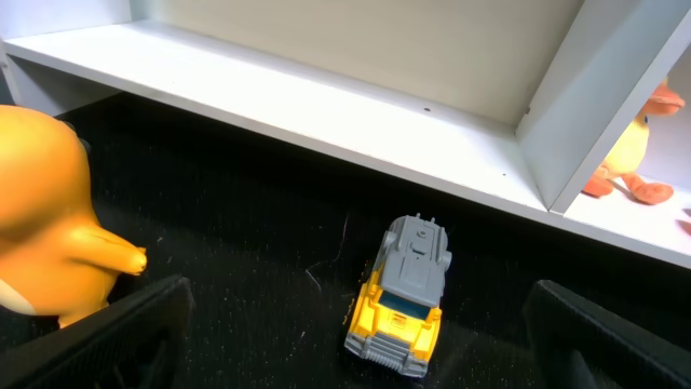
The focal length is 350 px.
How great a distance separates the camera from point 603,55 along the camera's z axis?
0.902 ft

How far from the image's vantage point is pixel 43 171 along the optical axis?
16.3cm

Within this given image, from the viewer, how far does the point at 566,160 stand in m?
0.281

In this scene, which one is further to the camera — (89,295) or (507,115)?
(507,115)

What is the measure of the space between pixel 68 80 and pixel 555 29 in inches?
21.56

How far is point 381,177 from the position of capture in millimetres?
448

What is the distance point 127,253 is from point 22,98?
0.301 metres

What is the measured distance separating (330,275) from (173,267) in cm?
12.8

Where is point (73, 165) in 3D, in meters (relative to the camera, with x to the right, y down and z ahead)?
(-0.134, -0.015, 0.176)

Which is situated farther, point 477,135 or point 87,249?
point 477,135

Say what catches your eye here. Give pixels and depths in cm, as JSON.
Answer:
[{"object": "toy truck", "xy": [405, 292], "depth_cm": 22.4}]

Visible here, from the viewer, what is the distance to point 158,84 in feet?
1.060

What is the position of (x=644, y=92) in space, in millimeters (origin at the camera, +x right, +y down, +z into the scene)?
(196, -66, 222)

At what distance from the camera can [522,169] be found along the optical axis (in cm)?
33.8

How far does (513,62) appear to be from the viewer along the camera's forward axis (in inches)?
15.76

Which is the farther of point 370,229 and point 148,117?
point 148,117

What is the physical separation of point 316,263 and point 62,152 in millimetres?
200

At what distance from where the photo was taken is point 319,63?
461 mm
